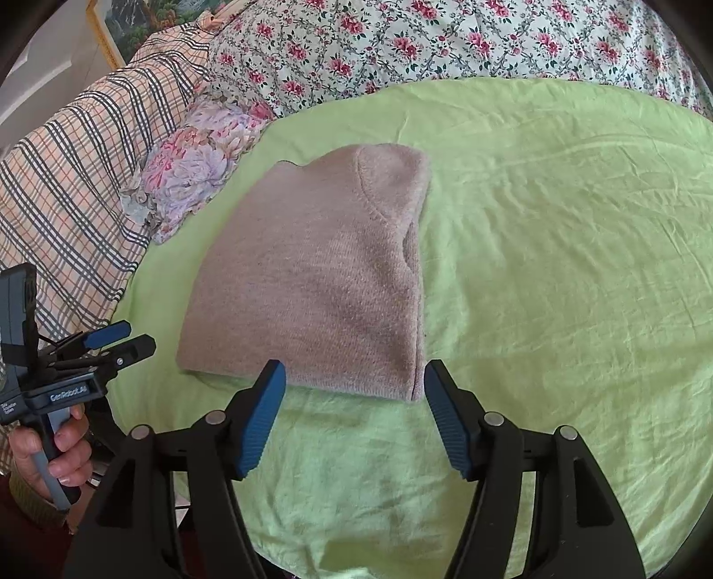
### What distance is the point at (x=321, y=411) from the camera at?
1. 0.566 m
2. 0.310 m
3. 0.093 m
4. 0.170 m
4

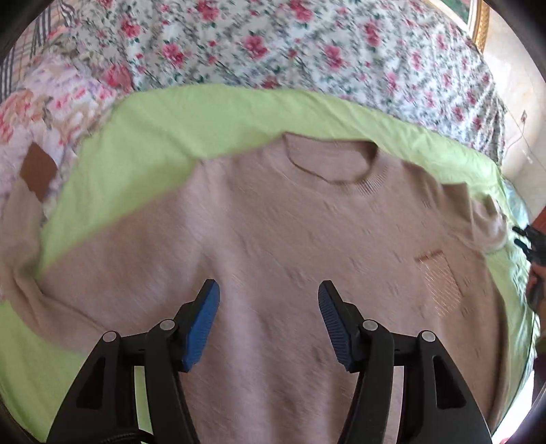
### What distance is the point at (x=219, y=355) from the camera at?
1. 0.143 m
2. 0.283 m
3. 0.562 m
1

